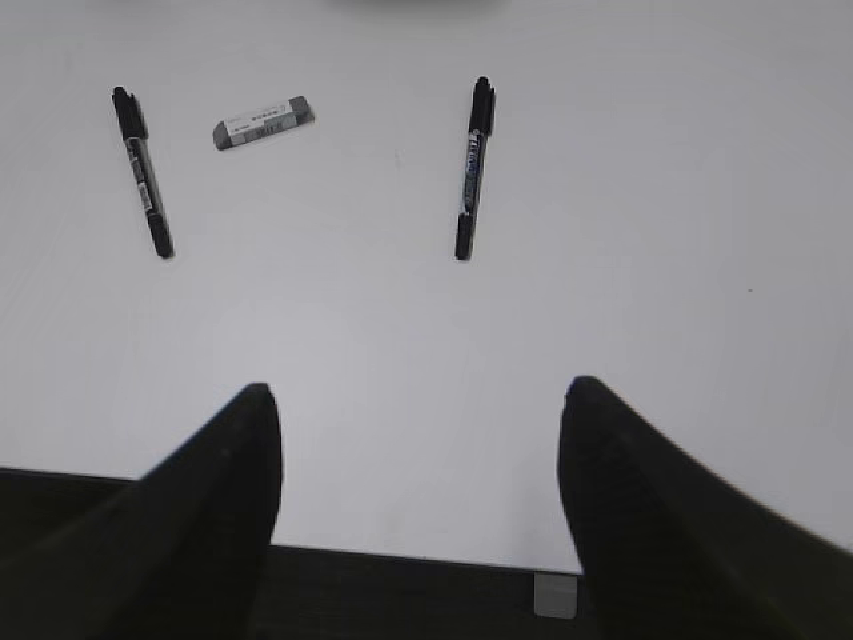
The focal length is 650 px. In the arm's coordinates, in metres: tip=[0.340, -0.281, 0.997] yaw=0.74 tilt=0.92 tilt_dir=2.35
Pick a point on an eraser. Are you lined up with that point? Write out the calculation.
Eraser: at (253, 126)
Where the gripper would land if lowered vertically: (438, 566)
Offset right in the picture ≈ -0.112 m
Offset up in the picture ≈ 0.262 m
Picture right, in the arm's axes = (cos(yaw), sin(yaw)) = (cos(0.74), sin(0.74)) = (0.738, 0.674)
Picture up, in the arm's axes = (-sin(yaw), cos(yaw)) = (-0.674, 0.738)
Move = offset right · picture right + offset up · picture up = -0.112 · (0.738, 0.674) + 0.262 · (-0.674, 0.738) = (-0.259, 0.118) m
Target = tip + move = (0.340, -0.281) + (-0.259, 0.118) = (0.081, -0.163) m
Distance to move = √((-0.259)² + 0.118²) = 0.285 m
Lined up (within 0.02 m)? 0.285 ≥ 0.02, so no
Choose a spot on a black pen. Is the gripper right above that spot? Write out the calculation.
Black pen: at (135, 132)
Where the gripper would land if lowered vertically: (438, 566)
Offset right in the picture ≈ -0.187 m
Offset up in the picture ≈ 0.260 m
Picture right, in the arm's axes = (cos(yaw), sin(yaw)) = (cos(0.74), sin(0.74)) = (0.738, 0.674)
Picture up, in the arm's axes = (-sin(yaw), cos(yaw)) = (-0.674, 0.738)
Move = offset right · picture right + offset up · picture up = -0.187 · (0.738, 0.674) + 0.260 · (-0.674, 0.738) = (-0.313, 0.066) m
Target = tip + move = (0.340, -0.281) + (-0.313, 0.066) = (0.027, -0.215) m
Distance to move = √((-0.313)² + 0.066²) = 0.320 m
Lined up (within 0.02 m)? 0.320 ≥ 0.02, so no
